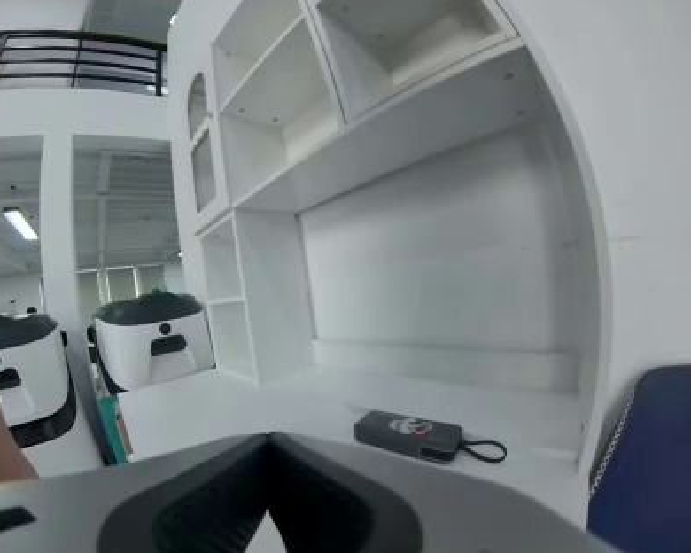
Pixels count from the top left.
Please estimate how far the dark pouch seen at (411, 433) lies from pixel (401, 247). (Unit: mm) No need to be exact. 428 millimeters
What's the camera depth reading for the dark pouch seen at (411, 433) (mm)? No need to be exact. 364 millimeters
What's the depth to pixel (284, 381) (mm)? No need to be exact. 700 millimeters
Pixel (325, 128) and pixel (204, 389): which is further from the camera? pixel (325, 128)
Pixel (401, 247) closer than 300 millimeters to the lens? no
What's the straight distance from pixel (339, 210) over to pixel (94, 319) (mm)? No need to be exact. 1214 millimeters
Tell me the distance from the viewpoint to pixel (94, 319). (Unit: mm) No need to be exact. 878 millimeters
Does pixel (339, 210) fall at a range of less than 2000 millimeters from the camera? yes
